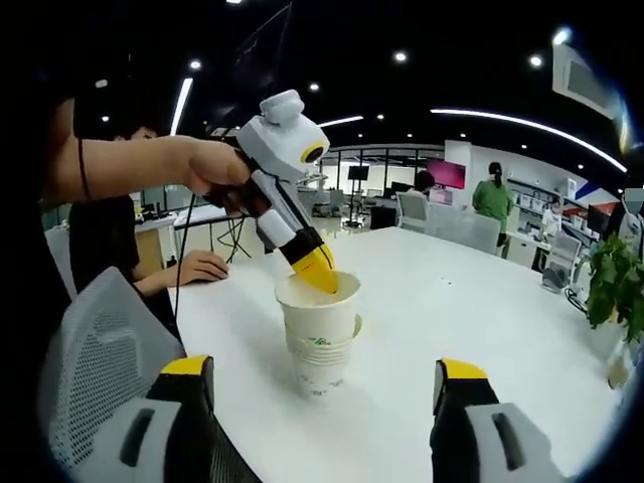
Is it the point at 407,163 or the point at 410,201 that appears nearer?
the point at 410,201

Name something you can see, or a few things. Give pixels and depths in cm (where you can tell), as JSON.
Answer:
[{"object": "top cup", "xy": [318, 312], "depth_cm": 14.7}, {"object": "grey mesh chair", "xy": [91, 342]}, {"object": "white table", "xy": [483, 302], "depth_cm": 42.0}]

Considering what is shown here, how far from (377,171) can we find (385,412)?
5.44m

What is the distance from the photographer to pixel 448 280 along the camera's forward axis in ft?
1.78

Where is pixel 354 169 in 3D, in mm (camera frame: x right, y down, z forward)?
(664, -1759, 4023)

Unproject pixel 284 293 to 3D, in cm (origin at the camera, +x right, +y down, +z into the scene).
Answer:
(-3.3, 3.2, 18.1)

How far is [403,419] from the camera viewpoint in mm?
174

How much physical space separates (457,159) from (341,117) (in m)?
2.66

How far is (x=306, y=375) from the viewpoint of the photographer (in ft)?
0.61

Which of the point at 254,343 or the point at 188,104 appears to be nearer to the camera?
the point at 254,343

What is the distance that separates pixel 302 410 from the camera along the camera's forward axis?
19.0 cm

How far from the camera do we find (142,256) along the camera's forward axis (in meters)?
1.26

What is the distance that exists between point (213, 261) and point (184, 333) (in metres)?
0.23

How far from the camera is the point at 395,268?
61.7 cm

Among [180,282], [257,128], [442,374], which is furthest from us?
[180,282]

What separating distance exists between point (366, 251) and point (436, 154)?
4966mm

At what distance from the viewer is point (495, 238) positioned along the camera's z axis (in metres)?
0.84

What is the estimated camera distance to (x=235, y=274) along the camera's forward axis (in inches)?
20.16
